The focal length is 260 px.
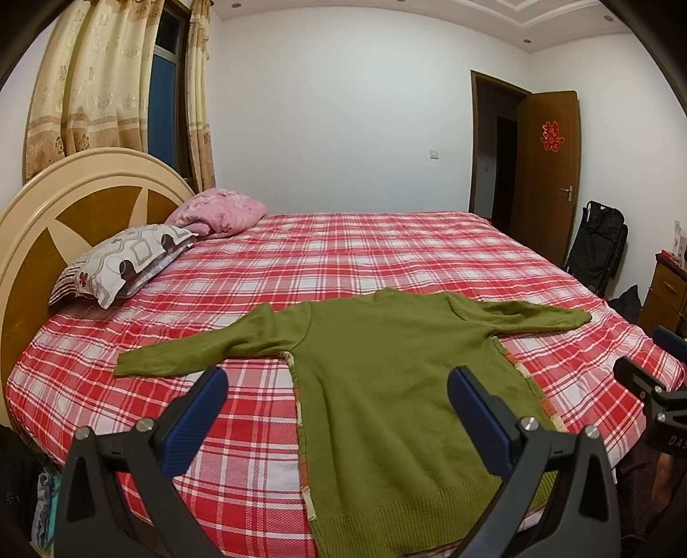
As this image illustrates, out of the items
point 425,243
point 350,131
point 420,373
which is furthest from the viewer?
point 350,131

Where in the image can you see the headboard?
(65, 206)

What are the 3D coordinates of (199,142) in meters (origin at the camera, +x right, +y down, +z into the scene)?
(-0.937, -1.031, 1.416)

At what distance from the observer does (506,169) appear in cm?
331.7

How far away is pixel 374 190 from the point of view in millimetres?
2260

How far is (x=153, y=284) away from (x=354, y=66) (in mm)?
2334

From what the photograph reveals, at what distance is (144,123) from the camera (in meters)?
0.89

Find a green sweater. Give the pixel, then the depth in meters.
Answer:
(387, 386), 0.378 meters

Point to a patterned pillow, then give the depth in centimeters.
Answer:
(125, 262), 58.8 centimeters

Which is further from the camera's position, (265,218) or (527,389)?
(265,218)

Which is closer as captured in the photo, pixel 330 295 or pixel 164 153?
pixel 330 295

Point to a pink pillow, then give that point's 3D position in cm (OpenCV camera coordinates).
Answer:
[219,210], at (-56.5, -39.8, 114.8)

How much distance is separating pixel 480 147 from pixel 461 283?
13.287 feet

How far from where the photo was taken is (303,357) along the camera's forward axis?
430 mm

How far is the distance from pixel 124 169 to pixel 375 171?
1975 millimetres

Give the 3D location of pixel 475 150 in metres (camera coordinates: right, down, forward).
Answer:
(1.421, -1.451, 2.111)

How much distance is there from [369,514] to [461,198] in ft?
9.03

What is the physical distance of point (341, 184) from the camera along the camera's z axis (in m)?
2.21

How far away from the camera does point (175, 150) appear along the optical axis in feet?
4.51

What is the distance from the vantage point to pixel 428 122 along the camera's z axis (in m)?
1.98

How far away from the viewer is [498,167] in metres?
3.50

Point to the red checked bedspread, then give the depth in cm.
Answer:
(365,258), 87.5 cm
